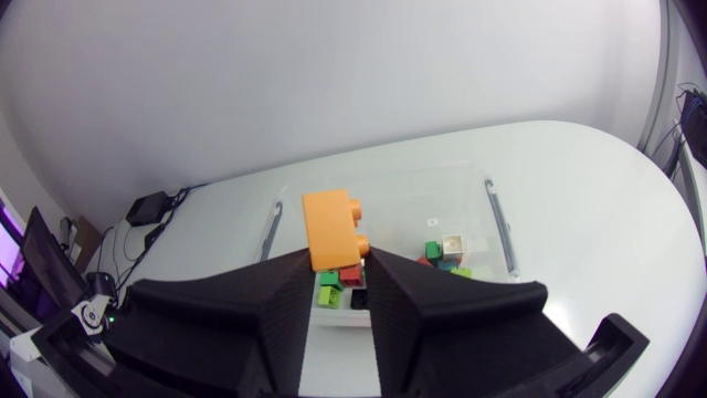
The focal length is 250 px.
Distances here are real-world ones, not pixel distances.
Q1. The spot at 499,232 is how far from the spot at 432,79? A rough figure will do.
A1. 17 inches

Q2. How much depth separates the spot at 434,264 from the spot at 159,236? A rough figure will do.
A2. 12 inches

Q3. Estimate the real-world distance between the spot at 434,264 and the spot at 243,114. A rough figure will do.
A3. 23 inches

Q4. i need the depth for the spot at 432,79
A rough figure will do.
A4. 21 inches

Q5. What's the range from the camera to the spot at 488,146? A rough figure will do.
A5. 21 inches

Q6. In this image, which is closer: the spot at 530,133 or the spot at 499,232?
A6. The spot at 499,232

